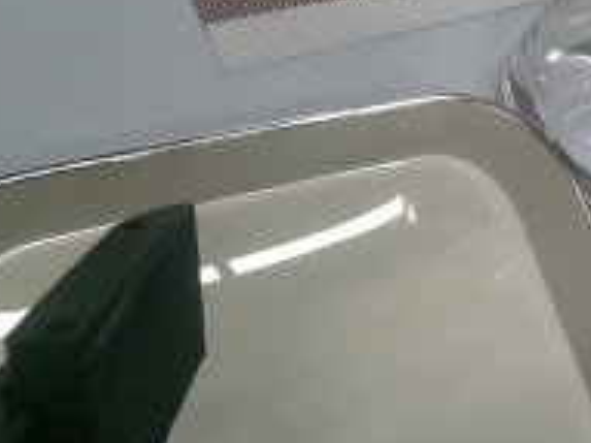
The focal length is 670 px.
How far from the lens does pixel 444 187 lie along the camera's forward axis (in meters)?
0.172

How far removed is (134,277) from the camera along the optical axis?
0.080 metres

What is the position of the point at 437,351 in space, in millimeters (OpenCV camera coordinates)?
(35, 32, 163)

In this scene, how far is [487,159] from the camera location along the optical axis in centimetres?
17.0

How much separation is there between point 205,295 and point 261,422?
0.101 ft

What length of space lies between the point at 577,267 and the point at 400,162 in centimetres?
5.1

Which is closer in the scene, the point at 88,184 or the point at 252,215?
the point at 88,184

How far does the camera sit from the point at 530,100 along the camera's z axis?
0.596 ft

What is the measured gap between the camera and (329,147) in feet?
0.517

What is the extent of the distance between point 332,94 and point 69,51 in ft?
0.222

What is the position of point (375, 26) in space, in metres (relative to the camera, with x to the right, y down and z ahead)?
(0.024, -0.057, 0.193)

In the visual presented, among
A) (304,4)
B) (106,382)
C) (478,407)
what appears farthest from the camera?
(304,4)

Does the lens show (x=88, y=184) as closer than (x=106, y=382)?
No

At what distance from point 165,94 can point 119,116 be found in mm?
13

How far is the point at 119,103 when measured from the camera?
0.170 meters

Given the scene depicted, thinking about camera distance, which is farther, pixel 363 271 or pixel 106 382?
pixel 363 271

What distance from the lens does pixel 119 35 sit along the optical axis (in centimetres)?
17.6

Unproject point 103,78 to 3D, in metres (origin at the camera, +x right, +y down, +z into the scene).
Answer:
(-0.047, -0.036, 0.171)

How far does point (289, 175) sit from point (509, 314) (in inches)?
2.60

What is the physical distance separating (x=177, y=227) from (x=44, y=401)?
3.1 cm

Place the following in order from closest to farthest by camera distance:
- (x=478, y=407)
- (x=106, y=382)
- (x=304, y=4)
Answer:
(x=106, y=382) < (x=478, y=407) < (x=304, y=4)

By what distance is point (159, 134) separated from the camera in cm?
17.0

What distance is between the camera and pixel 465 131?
0.165m
